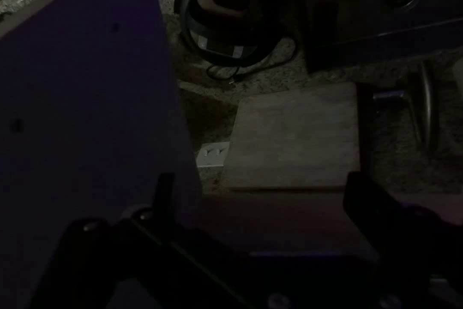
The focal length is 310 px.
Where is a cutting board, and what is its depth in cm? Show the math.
Position in the image: (294, 151)
Endpoints: (230, 139), (358, 134)
Size in the image = sqrt((358 - 230)^2 + (139 - 134)^2) = 128 px
Actual size ≈ 37.5 cm
Distance = focal length * actual size / size in the image = 310 * 37.5 / 128 = 90.8 cm
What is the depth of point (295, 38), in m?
0.937
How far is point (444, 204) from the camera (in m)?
0.395
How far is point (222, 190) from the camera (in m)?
0.945
